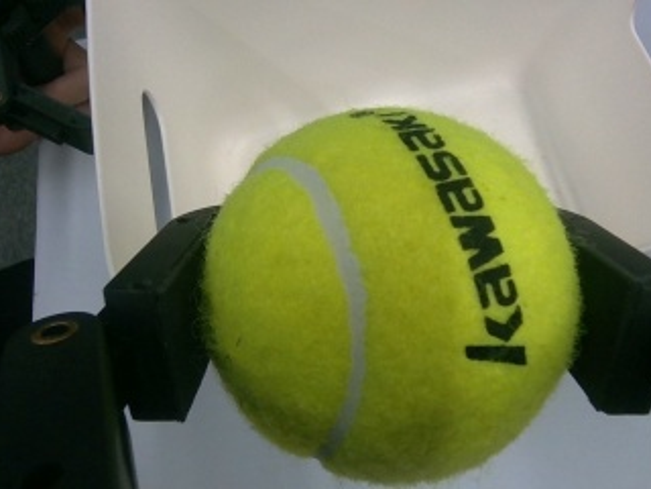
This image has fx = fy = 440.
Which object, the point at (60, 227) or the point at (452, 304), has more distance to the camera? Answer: the point at (60, 227)
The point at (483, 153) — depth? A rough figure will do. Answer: 7 cm
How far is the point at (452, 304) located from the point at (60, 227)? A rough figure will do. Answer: 32 cm
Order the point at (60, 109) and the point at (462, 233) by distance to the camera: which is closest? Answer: the point at (462, 233)
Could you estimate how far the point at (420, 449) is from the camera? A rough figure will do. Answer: 7 cm
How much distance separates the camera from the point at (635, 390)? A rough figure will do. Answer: 8 cm
